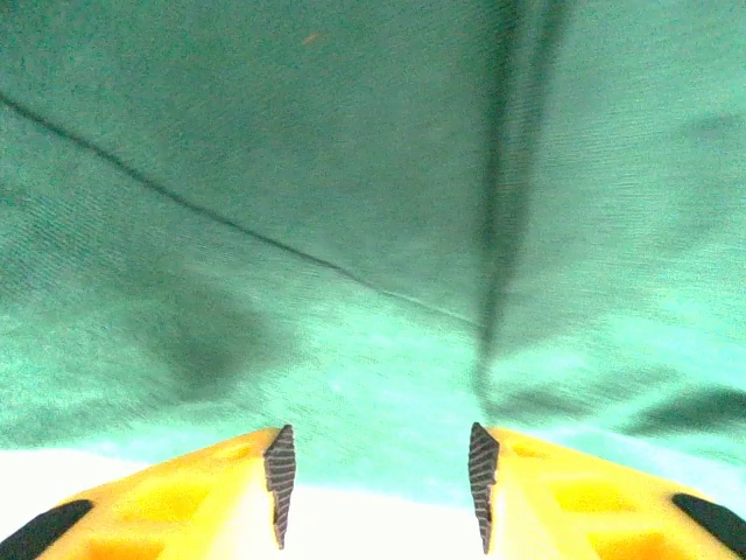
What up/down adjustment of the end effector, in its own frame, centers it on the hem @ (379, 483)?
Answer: Down: 1.8 inches.
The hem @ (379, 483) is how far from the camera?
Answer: 5.6 inches.
